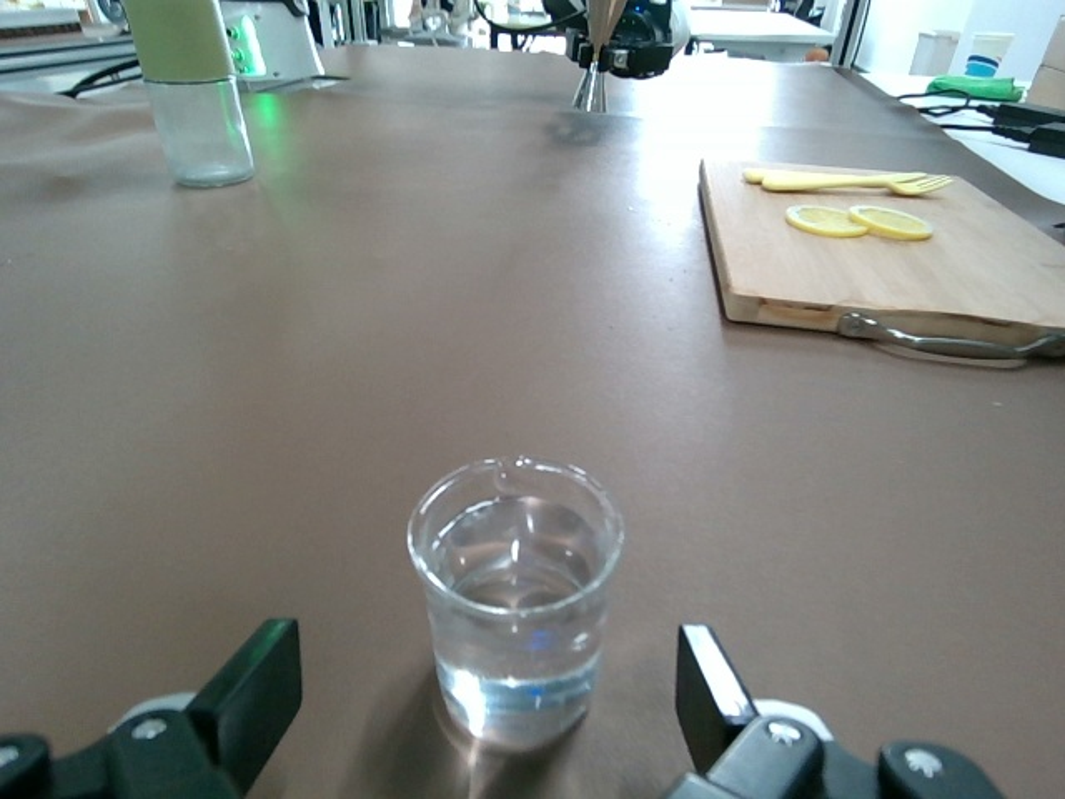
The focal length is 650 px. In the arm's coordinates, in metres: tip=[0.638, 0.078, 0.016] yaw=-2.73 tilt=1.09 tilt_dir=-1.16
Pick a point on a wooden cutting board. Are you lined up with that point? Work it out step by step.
Wooden cutting board: at (985, 278)
Spot straight below the gripper: (496, 684)
Gap right in the image ~ 0.286 m
Gap up in the image ~ 0.258 m
Image right, in the arm's axes = (cos(yaw), sin(yaw)) = (cos(-2.73), sin(-2.73)) = (-0.916, -0.400)
Image up, in the arm's axes = (-sin(yaw), cos(yaw)) = (0.400, -0.916)
Move = gap right * image right + gap up * image up = 0.286 * (-0.916, -0.400) + 0.258 * (0.400, -0.916) = (-0.159, -0.351) m
Goal = tip + move = (0.638, 0.078) + (-0.159, -0.351) = (0.479, -0.273) m
Length of the move = sqrt((-0.159)**2 + (-0.351)**2) = 0.385 m
Lined up (within 0.02 m)? 0.385 >= 0.02, so no
